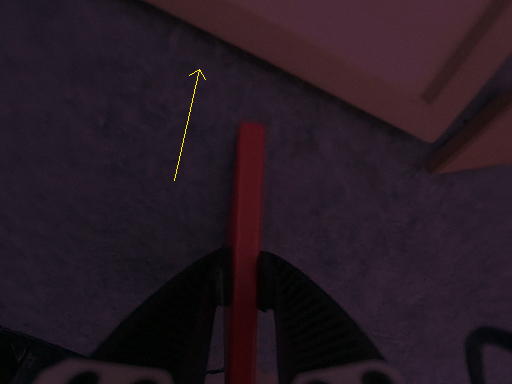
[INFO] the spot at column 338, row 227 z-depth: 144 millimetres
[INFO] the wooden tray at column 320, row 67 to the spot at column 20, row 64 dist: 92 millimetres
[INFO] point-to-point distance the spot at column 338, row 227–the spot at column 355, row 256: 18 millimetres
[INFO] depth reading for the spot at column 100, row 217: 145 millimetres
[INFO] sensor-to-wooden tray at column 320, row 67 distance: 100 millimetres
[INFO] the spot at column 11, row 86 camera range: 115 millimetres
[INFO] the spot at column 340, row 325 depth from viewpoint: 90 millimetres
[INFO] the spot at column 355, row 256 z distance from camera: 153 millimetres
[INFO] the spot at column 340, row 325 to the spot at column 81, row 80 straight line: 105 millimetres
